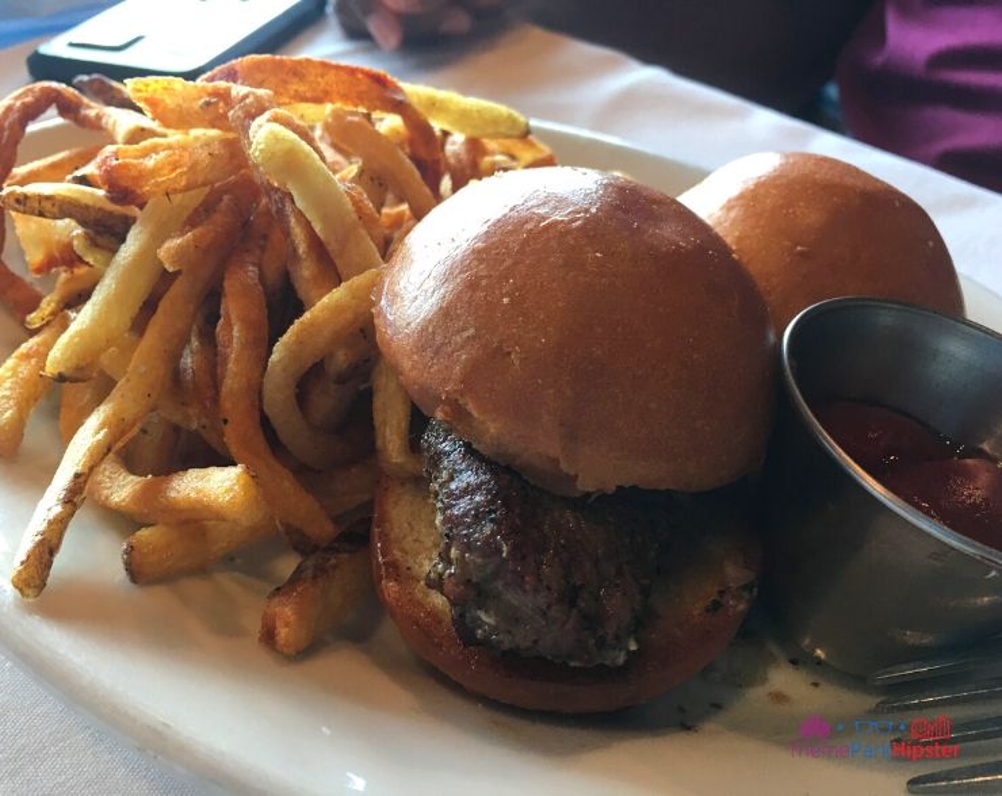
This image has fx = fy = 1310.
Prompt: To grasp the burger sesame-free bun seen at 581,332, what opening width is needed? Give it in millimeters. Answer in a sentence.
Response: Measured across, the burger sesame-free bun seen at 581,332 comes to 70 millimetres.

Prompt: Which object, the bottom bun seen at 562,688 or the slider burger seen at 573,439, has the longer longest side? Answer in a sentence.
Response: Between the bottom bun seen at 562,688 and the slider burger seen at 573,439, the one that would be longer end to end is the slider burger.

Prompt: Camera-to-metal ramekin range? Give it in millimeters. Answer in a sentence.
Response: The camera's distance to the metal ramekin comes out to 227 millimetres.

